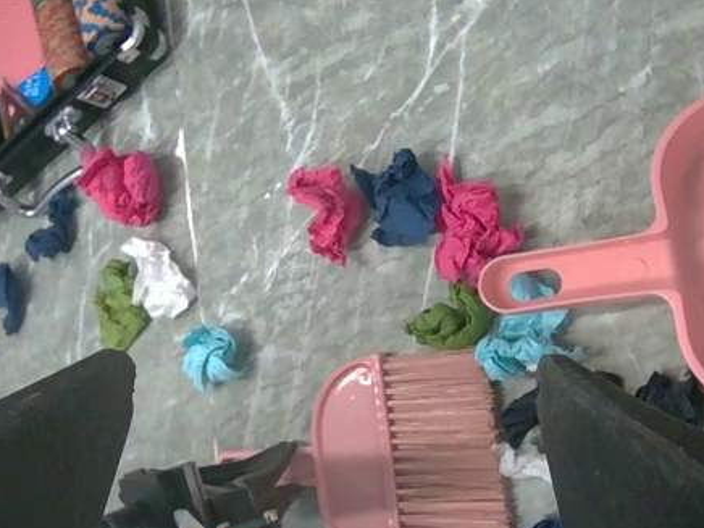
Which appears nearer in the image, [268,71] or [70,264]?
[268,71]

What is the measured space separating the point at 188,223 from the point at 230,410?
0.13 metres

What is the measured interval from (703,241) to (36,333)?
0.50 metres

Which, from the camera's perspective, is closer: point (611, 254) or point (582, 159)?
point (611, 254)

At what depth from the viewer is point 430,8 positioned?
1.323 feet

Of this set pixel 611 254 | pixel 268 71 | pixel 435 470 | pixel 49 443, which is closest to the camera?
pixel 49 443

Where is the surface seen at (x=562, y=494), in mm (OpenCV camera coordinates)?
(39, 42, 127)

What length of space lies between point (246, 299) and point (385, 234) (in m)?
0.12

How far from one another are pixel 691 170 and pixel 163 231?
346 mm

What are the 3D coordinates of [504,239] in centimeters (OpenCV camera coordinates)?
(7.6, -1.2, 34.9)

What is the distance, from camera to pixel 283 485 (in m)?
0.40

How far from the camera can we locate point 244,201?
466mm

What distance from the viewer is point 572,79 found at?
1.163 feet

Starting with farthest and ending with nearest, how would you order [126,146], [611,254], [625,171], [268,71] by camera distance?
[126,146] → [268,71] → [625,171] → [611,254]

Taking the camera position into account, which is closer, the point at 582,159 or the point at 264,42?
the point at 582,159

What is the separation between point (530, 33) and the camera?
369 millimetres

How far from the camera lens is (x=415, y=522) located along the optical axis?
0.37 meters

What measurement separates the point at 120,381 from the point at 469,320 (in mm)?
238

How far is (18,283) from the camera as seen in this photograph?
590 millimetres

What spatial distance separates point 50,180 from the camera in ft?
1.91

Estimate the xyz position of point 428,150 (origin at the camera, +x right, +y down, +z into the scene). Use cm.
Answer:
(4.3, -6.3, 39.6)

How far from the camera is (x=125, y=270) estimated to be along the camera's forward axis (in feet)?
1.65

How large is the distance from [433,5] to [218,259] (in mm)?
211
